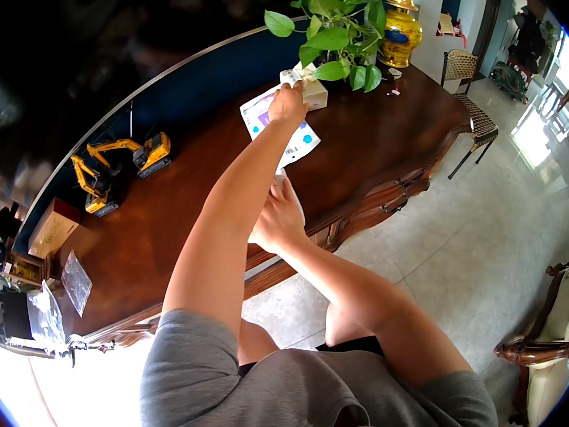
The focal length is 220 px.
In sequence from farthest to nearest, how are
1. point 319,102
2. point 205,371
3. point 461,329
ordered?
1. point 461,329
2. point 319,102
3. point 205,371

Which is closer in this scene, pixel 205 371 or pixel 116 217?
pixel 205 371

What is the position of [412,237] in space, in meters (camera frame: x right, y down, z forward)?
(0.584, 0.109, 0.871)

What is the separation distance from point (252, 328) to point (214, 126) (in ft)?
2.077

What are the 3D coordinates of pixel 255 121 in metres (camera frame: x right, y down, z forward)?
(-0.074, -0.235, 0.522)

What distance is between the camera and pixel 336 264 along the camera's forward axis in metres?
0.355

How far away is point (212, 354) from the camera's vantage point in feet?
0.522

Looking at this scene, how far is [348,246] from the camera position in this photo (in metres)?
0.927

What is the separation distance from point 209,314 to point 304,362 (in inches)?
6.50

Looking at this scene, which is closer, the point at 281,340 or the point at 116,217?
the point at 116,217

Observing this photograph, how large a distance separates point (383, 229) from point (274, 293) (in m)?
0.555

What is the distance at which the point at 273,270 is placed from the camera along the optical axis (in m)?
0.747

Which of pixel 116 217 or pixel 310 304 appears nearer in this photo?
pixel 116 217

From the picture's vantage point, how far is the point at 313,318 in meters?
0.806

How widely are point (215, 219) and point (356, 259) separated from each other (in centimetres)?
78.1

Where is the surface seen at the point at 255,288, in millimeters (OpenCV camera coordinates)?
(-108, 280, 783)

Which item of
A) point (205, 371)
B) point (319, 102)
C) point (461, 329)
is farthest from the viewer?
point (461, 329)

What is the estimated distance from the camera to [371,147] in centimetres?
53.2

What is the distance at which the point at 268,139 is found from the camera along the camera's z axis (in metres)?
0.349

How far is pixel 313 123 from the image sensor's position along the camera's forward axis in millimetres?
506

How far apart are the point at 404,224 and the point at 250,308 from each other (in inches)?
30.91

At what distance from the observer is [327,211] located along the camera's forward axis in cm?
44.2

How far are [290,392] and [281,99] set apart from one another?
496mm
